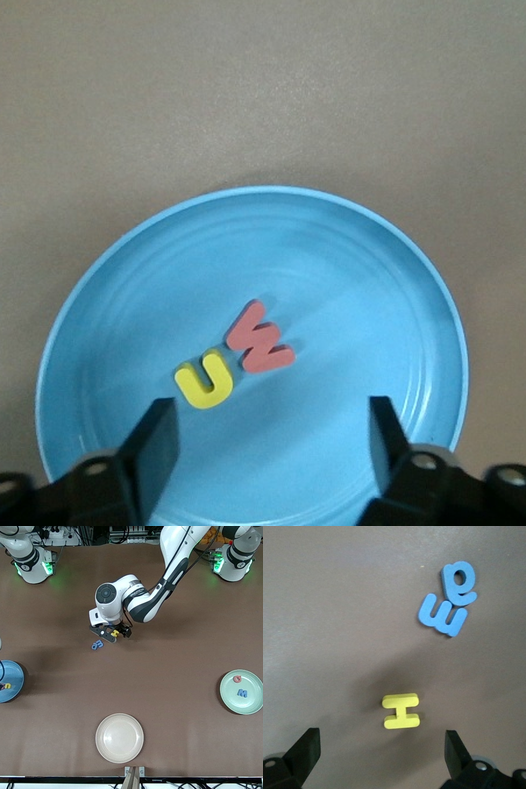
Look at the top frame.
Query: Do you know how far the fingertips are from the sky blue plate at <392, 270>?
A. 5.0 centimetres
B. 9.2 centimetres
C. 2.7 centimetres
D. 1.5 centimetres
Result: B.
